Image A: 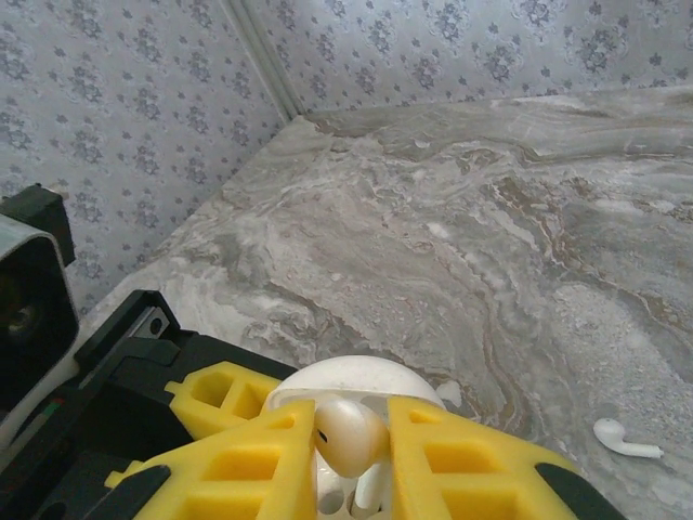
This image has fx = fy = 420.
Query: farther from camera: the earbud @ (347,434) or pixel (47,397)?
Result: pixel (47,397)
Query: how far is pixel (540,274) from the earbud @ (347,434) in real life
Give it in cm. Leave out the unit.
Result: 30.0
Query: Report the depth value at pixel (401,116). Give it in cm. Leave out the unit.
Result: 63.6
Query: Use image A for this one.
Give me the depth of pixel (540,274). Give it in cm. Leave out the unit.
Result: 34.0
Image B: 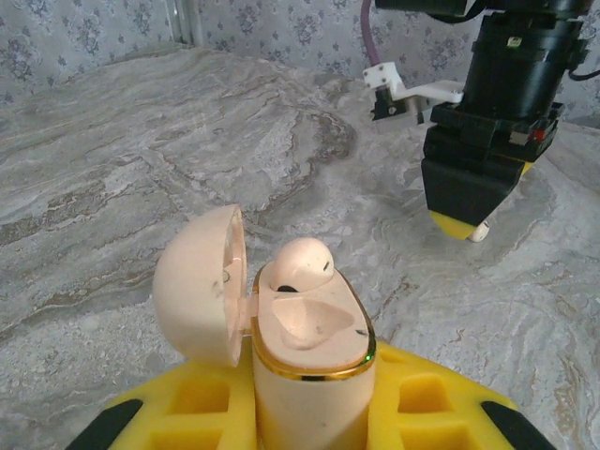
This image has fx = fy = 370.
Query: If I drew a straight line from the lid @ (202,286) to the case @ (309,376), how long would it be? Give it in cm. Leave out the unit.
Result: 2.2
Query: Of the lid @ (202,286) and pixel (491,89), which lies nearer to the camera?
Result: lid @ (202,286)
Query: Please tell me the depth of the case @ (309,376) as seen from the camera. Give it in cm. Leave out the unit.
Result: 5.3
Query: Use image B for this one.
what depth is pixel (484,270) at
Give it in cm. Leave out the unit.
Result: 28.8
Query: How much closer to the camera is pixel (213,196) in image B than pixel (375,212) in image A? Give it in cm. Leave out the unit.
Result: 14.8
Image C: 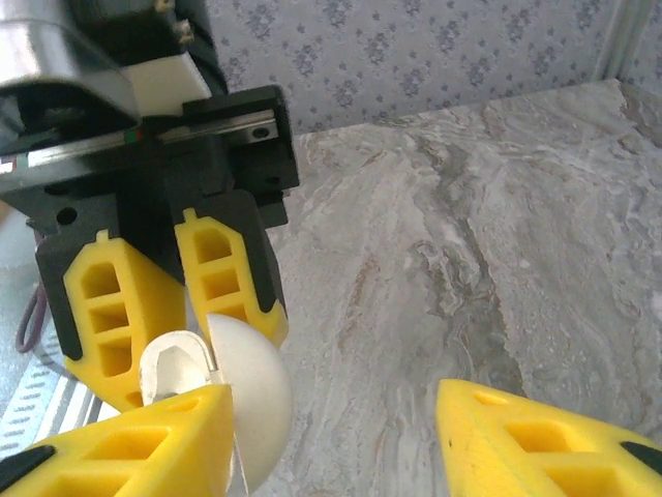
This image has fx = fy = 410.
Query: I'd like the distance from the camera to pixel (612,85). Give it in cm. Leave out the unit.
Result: 64.8
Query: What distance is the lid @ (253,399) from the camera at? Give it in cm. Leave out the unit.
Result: 10.1
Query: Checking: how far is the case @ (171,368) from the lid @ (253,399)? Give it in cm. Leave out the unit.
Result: 2.8
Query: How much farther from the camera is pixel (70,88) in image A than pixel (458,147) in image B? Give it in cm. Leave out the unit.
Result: 35.5
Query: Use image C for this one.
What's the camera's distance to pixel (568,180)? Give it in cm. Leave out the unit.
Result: 48.9
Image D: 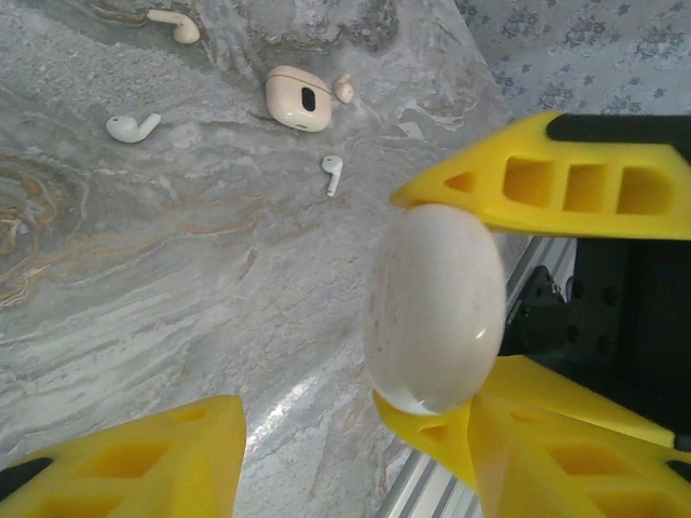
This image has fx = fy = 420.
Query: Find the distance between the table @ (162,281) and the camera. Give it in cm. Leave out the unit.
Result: 24.2
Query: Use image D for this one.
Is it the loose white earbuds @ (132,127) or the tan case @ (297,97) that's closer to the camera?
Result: loose white earbuds
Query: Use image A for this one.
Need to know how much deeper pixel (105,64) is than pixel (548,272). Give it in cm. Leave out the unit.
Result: 26.3
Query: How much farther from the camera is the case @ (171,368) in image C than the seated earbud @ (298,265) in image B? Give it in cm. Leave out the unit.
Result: 3.9
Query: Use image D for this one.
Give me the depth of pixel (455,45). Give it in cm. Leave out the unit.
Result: 51.2
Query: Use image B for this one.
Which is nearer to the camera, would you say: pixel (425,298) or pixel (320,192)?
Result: pixel (425,298)
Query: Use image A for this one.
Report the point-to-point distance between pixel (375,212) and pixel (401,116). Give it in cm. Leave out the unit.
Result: 22.4
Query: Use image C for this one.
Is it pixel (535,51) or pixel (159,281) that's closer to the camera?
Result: pixel (159,281)
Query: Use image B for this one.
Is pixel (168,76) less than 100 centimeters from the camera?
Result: Yes.
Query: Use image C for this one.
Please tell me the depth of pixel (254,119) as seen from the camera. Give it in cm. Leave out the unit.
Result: 13.7
